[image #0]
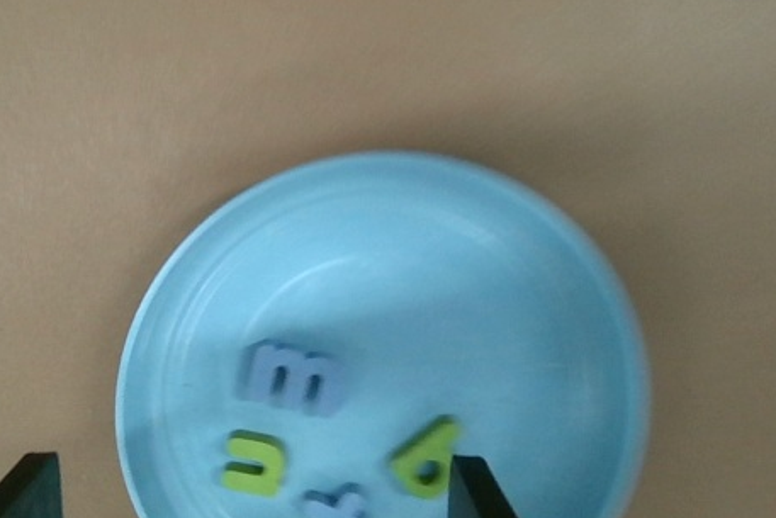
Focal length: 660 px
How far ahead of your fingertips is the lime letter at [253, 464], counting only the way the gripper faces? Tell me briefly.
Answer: That'd be 10.8 centimetres.
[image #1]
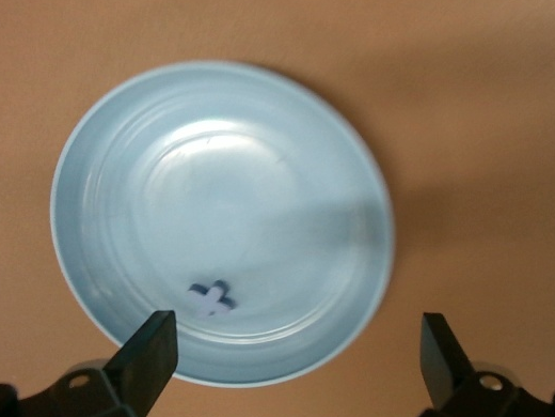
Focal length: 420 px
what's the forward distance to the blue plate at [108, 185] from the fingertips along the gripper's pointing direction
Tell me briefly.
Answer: 9.3 centimetres ahead.
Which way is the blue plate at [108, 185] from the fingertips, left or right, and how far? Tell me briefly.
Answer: For the blue plate at [108, 185]: 12.3 centimetres left.
